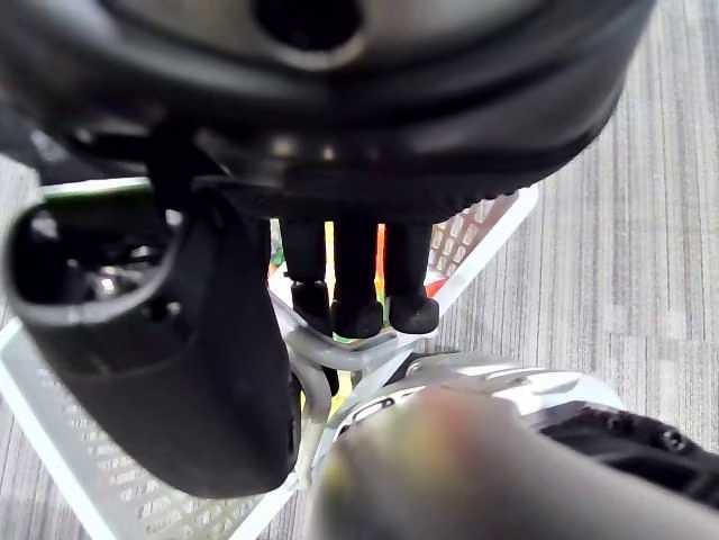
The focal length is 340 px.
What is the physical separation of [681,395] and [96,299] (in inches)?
33.53

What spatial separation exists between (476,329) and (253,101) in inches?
25.44

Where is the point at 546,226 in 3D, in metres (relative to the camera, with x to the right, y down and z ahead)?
(0.356, -0.095, 0.663)

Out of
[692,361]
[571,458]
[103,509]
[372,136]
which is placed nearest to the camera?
[372,136]

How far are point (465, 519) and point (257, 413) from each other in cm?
7.4

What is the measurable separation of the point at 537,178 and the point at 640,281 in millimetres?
752

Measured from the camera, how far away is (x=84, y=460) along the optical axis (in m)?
0.27

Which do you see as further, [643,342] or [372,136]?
[643,342]

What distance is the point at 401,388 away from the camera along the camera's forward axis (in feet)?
0.70

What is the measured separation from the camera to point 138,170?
0.05m

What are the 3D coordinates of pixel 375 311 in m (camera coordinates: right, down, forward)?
(0.004, 0.013, 0.127)

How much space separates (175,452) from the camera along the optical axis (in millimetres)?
71

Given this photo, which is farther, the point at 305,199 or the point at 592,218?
the point at 592,218

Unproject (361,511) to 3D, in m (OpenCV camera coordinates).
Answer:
(-0.001, 0.086, 0.124)

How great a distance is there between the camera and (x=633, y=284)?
639 millimetres

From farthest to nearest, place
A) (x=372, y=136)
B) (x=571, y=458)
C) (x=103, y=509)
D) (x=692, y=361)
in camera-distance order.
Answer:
(x=692, y=361) → (x=103, y=509) → (x=571, y=458) → (x=372, y=136)

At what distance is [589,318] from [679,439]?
57.9cm

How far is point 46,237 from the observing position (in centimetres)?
5.2

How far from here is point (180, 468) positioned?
7.6 cm

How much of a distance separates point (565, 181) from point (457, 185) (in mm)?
745

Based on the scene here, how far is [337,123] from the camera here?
0.05 m

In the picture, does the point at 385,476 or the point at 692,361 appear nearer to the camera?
the point at 385,476

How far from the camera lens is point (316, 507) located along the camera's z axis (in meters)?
0.15
